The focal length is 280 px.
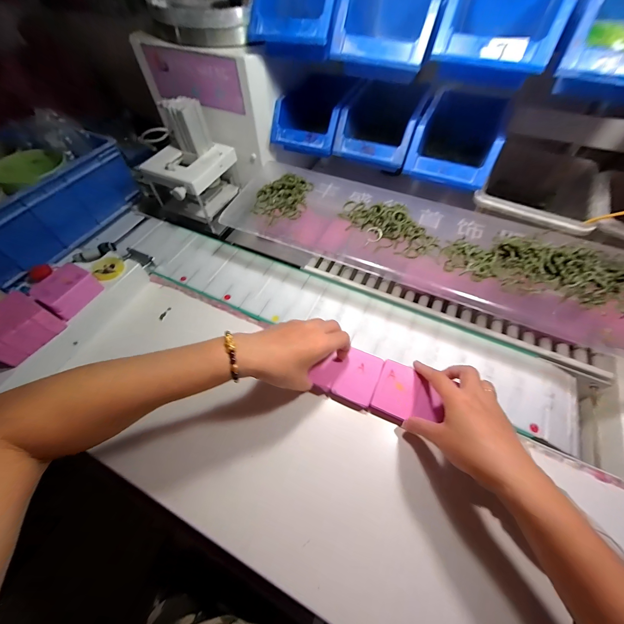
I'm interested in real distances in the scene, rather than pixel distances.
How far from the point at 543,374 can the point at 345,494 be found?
31.7cm

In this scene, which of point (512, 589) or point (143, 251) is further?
point (143, 251)

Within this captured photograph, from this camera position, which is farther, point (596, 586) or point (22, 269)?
point (22, 269)

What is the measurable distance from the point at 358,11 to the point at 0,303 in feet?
2.06

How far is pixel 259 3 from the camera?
0.39m

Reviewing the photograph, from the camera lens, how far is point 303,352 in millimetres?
309

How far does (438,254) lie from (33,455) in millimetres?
462

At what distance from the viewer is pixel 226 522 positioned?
31.7cm

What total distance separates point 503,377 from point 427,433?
0.529 ft

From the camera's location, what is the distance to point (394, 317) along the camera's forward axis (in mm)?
441

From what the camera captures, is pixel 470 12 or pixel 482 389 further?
pixel 470 12

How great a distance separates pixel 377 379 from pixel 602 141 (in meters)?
0.52

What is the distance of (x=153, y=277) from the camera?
0.49m

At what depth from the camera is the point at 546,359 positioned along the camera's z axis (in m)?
0.40

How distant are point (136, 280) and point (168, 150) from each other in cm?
26.2

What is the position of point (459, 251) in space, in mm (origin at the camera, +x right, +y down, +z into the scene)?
(200, -82, 377)

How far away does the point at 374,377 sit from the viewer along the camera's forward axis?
37.5 cm

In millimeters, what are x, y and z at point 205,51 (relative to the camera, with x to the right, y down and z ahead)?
(-163, -399, 425)

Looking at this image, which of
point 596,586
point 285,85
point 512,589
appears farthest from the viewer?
point 285,85

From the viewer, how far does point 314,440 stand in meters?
0.36

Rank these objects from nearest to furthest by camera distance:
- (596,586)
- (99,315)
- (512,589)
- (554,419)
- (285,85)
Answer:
1. (596,586)
2. (512,589)
3. (554,419)
4. (99,315)
5. (285,85)

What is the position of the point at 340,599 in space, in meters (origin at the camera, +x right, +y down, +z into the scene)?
(0.032, 0.315, 0.304)

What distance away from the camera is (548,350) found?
1.355 feet
